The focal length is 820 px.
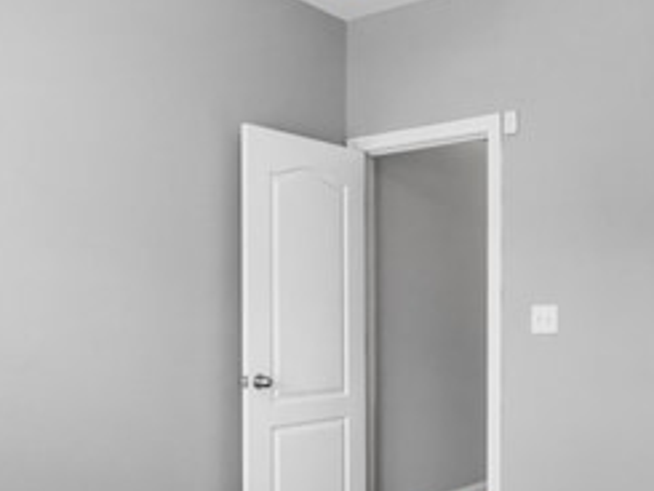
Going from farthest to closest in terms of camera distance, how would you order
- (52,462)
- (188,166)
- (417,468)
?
(417,468) > (188,166) > (52,462)

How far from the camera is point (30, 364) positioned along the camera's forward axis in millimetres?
3080

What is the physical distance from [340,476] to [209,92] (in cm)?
192

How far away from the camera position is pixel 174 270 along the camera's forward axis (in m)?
3.58

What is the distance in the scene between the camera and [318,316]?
157 inches

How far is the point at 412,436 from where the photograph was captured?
15.3 ft

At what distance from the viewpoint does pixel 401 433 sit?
15.1ft

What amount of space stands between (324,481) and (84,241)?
5.29ft

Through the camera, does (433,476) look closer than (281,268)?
No

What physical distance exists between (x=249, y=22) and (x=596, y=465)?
2565mm

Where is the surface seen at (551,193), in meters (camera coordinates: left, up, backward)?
(-1.01, 0.23, -3.60)

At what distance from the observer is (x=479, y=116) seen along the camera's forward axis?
12.8 feet

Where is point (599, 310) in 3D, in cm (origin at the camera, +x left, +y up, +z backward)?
(-117, -28, -340)

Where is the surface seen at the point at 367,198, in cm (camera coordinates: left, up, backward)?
(-23, 24, -441)

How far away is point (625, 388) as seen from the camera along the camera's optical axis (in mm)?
3291

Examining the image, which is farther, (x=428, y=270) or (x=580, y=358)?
(x=428, y=270)

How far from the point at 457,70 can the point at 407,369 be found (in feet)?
5.64

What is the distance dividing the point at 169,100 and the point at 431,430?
2443 millimetres

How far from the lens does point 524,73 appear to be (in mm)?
3758

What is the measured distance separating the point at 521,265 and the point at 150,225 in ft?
5.34

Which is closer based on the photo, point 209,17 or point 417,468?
point 209,17

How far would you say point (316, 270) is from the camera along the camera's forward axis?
399cm

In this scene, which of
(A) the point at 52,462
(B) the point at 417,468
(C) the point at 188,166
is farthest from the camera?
(B) the point at 417,468
